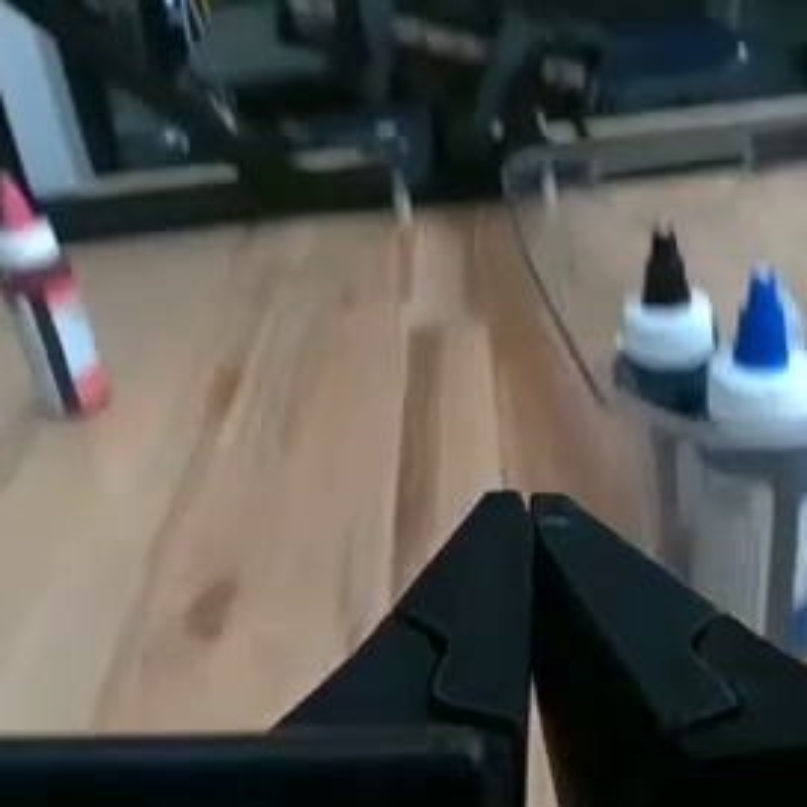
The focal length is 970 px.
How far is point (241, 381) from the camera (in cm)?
50.4
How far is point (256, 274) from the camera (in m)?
0.639
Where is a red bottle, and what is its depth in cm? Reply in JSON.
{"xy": [34, 271], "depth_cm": 46.1}
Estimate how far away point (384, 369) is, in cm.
49.6
